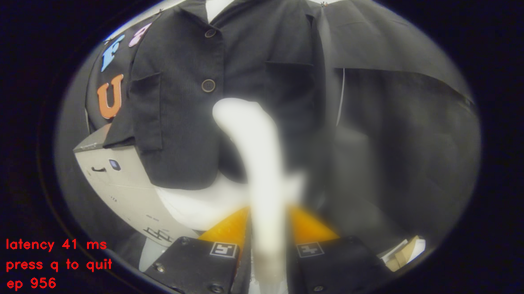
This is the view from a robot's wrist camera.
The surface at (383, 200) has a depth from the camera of four hundred three millimetres.
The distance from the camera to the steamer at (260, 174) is one hundred sixteen millimetres.
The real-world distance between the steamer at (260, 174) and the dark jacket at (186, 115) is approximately one hundred thirty-two millimetres.
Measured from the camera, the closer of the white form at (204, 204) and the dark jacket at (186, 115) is the dark jacket.
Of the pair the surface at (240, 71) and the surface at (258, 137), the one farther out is the surface at (240, 71).
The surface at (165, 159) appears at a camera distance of one hundred seventy-eight millimetres.
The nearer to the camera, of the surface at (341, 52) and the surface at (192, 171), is the surface at (192, 171).
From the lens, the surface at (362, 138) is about five hundred forty millimetres away.
